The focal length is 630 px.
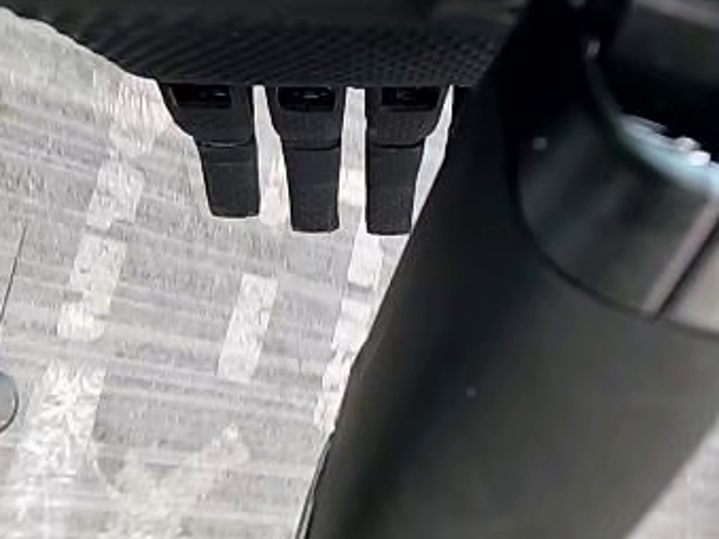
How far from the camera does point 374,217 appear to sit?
0.197 metres

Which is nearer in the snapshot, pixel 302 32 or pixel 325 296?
pixel 302 32

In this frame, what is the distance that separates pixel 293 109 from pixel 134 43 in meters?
0.055

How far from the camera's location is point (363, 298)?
74.7 cm

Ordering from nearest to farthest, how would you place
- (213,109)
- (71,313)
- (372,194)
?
(213,109)
(372,194)
(71,313)

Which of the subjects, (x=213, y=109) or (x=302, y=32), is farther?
(x=213, y=109)

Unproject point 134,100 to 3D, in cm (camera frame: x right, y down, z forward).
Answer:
(-22.3, -16.8, 63.0)

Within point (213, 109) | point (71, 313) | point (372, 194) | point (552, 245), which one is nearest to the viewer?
point (552, 245)

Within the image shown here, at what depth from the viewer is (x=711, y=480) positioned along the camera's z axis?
1016 millimetres

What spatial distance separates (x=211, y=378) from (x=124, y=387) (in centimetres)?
8.5

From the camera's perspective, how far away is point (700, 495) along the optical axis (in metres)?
1.000

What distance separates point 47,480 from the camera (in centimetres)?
57.2

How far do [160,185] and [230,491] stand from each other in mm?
322

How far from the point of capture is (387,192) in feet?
0.552

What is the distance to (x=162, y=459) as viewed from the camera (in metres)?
0.623

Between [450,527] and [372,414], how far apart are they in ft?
0.047

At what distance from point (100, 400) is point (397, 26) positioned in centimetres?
61.3

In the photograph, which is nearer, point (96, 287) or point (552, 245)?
point (552, 245)

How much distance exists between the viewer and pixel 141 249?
0.626 meters

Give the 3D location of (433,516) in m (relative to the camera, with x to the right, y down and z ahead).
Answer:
(0.008, 0.026, 0.065)

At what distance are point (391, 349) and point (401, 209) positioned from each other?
0.121 m

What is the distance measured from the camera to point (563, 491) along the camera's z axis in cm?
6.0

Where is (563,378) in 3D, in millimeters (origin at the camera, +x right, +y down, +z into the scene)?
(17, 9, 53)
